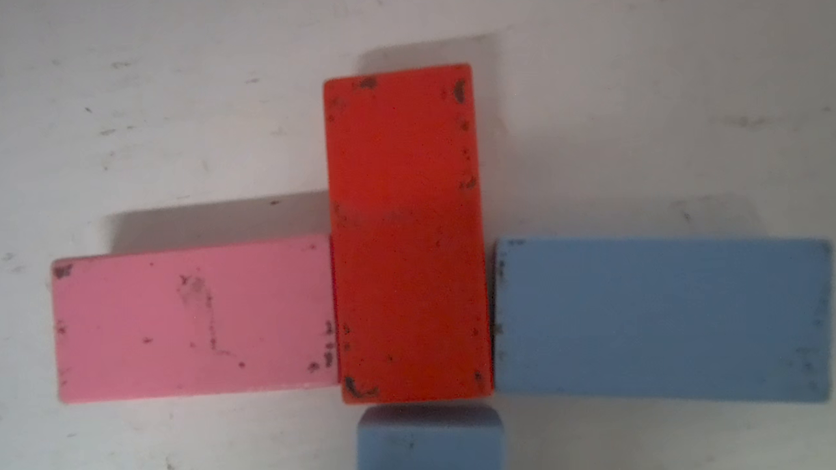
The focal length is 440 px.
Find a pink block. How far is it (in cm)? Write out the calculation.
Pixel: (202, 319)
Edge pixels: (56, 328), (332, 310)
Size in the image = sqrt((332 - 56)^2 + (328 - 310)^2) = 277 px
True size ≈ 5.8 cm
Distance = focal length * true size / size in the image = 440 * 5.8 / 277 = 9.2 cm
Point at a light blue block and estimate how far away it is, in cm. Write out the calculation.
Pixel: (701, 319)
Edge pixels: (495, 318), (830, 320)
Size in the image = sqrt((830 - 495)^2 + (320 - 318)^2) = 335 px
True size ≈ 5.9 cm
Distance = focal length * true size / size in the image = 440 * 5.9 / 335 = 7.7 cm
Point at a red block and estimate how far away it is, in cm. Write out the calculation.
Pixel: (401, 127)
Edge pixels: (332, 240), (481, 230)
Size in the image = sqrt((481 - 332)^2 + (240 - 230)^2) = 149 px
True size ≈ 2.9 cm
Distance = focal length * true size / size in the image = 440 * 2.9 / 149 = 8.6 cm
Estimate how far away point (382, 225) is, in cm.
8.5
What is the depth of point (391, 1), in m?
0.10
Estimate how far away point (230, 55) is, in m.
0.10
